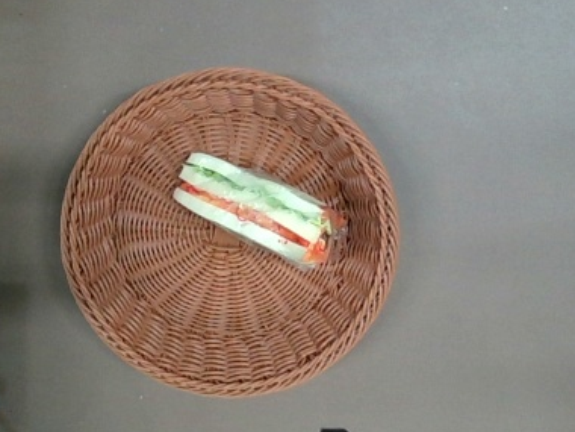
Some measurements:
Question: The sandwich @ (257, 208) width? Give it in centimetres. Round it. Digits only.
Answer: 5

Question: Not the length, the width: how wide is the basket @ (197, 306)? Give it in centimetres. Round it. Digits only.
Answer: 29

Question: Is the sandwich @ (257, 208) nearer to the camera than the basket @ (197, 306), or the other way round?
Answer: sandwich

